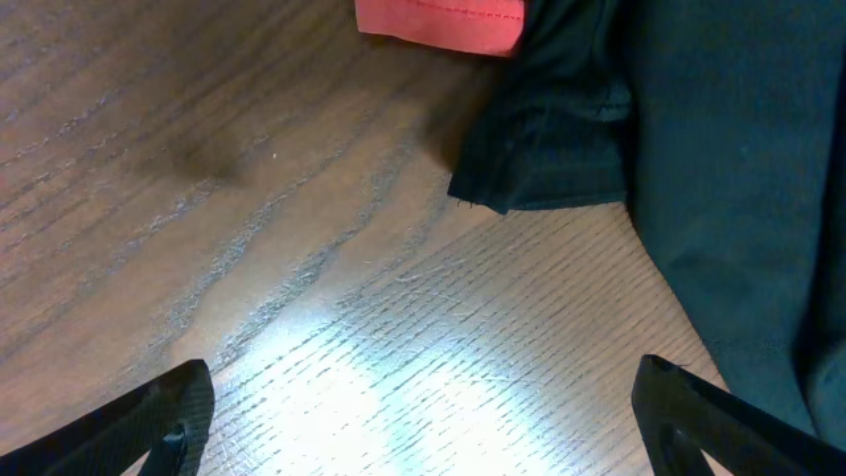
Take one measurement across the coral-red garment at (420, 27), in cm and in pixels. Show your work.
Actual span: about 5.3 cm
Endpoints: (358, 27), (521, 27)
Span in the image = 521 - 358 = 163 px
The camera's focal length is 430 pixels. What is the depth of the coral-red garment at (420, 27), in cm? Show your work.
Distance = focal length * actual span / span in the image = 430 * 5.3 / 163 = 14.0 cm
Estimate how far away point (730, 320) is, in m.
0.195
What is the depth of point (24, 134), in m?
0.135
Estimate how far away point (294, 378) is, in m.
0.168
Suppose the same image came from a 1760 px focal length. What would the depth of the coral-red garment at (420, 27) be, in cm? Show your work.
Distance = focal length * actual span / span in the image = 1760 * 5.3 / 163 = 57.2 cm
